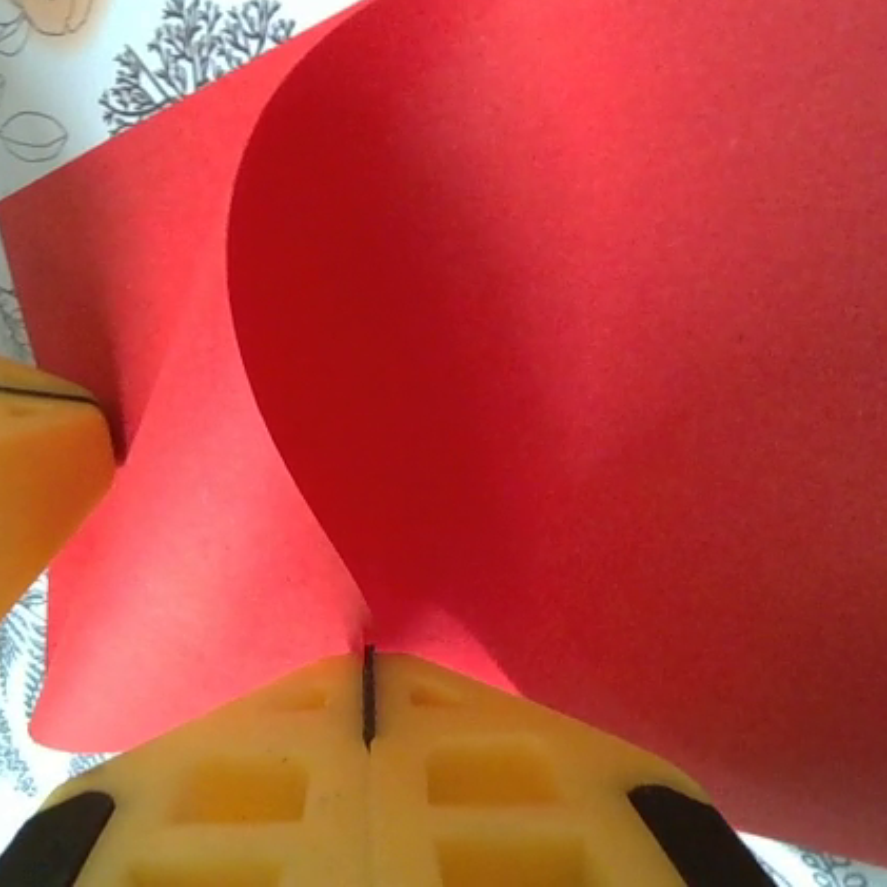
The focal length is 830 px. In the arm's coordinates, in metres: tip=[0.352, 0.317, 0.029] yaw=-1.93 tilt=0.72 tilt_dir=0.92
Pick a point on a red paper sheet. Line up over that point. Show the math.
Red paper sheet: pixel (597, 264)
Spot straight below the gripper: (427, 649)
Gap right in the picture ≈ 0.018 m
Gap up in the picture ≈ 0.048 m
Picture right, in the arm's axes = (cos(yaw), sin(yaw)) = (cos(-1.93), sin(-1.93)) = (-0.352, -0.936)
Picture up, in the arm's axes = (-sin(yaw), cos(yaw)) = (0.936, -0.352)
Move = gap right × picture right + gap up × picture up = 0.018 × (-0.352, -0.936) + 0.048 × (0.936, -0.352) = (0.039, -0.034) m
New position = tip + move = (0.352, 0.317) + (0.039, -0.034) = (0.391, 0.283) m
Length of the move = √(0.039² + (-0.034)²) = 0.052 m
Already lined up (within 0.02 m)? 0.052 ≥ 0.02, so no
